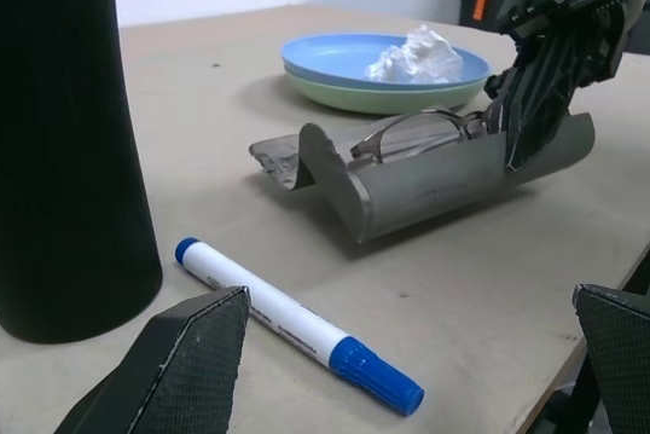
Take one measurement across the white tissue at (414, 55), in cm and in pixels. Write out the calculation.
Physical size ≈ 6.5 cm
Edge pixels: (381, 55), (458, 55)
Size in pixels = 458 - 381 = 77 px
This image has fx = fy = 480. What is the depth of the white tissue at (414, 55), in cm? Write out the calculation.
Depth = focal length * physical size / size in pixels = 480 * 6.5 / 77 = 40.5 cm
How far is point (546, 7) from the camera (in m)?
0.222
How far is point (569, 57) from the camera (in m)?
0.223
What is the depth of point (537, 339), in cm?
17.6
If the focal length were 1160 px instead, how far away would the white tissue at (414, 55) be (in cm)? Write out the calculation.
Depth = focal length * physical size / size in pixels = 1160 * 6.5 / 77 = 97.9 cm
